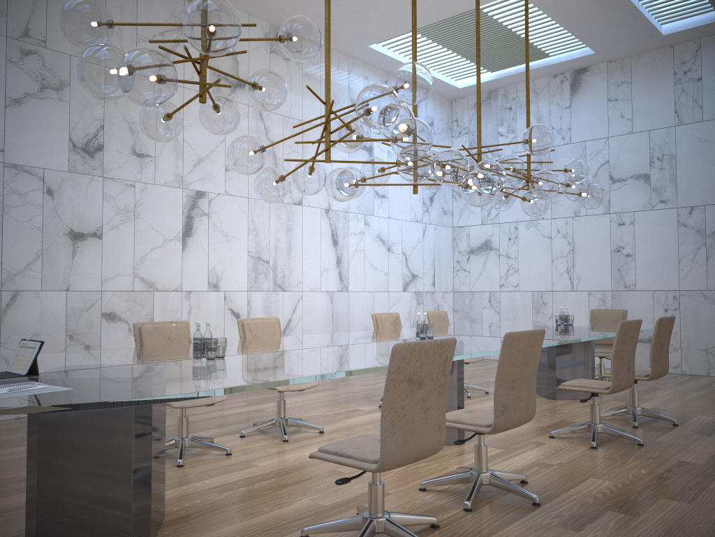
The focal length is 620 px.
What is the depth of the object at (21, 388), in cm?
242.1
